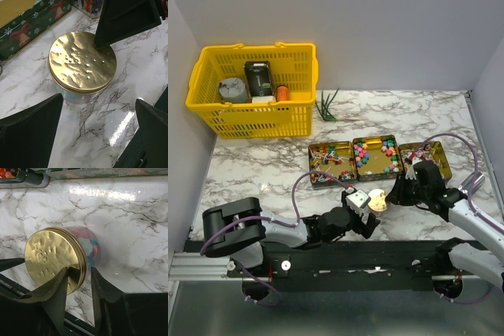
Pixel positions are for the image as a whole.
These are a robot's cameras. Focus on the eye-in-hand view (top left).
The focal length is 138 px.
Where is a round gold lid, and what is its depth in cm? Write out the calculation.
Position in the image: (81, 62)
Edge pixels: (53, 78), (113, 52)
Apparent span = √((113 − 53)² + (78 − 52)²) = 65 px
Physical span ≈ 8.1 cm
Depth = focal length × physical span / apparent span = 138 × 8.1 / 65 = 17.2 cm
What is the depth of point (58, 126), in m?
0.193
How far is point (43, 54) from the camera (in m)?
0.227
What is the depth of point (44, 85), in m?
0.209
